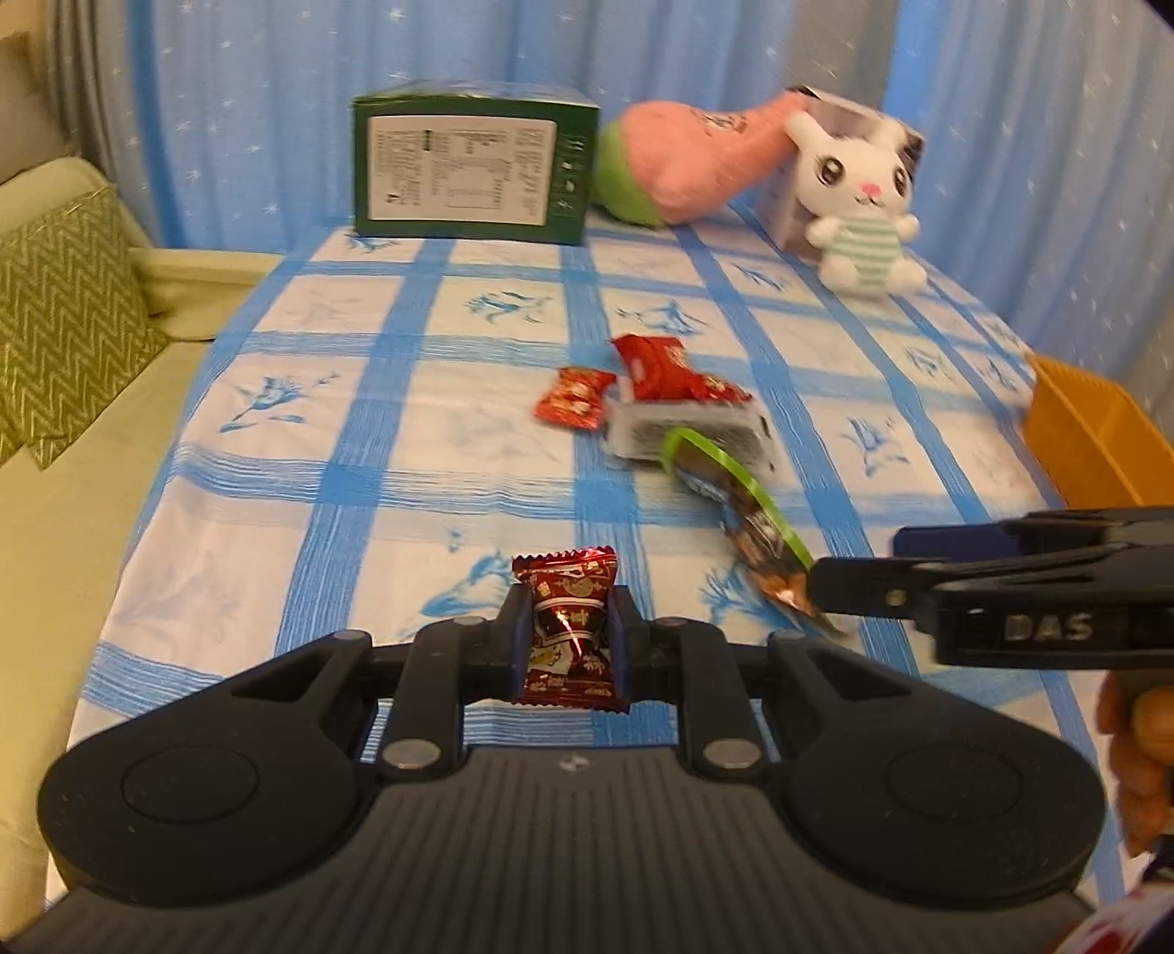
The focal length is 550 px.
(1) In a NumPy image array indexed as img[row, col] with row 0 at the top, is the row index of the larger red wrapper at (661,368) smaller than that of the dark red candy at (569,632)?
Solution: Yes
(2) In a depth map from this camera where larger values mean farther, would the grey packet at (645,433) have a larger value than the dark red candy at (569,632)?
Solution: Yes
